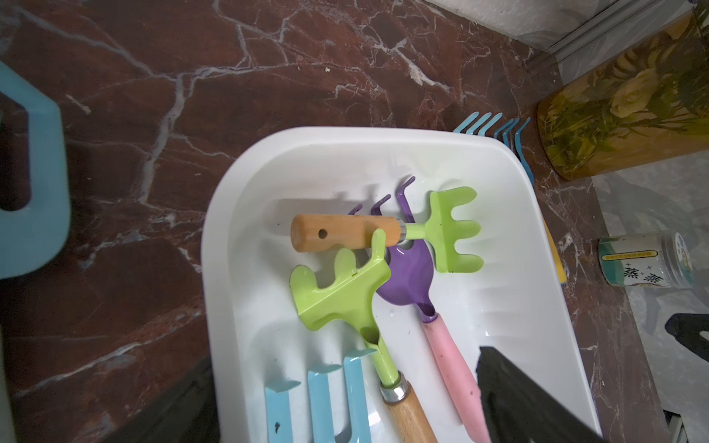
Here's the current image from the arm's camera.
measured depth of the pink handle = 7.8 inches
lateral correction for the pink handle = right: 3.3 inches
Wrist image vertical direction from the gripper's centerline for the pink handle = down
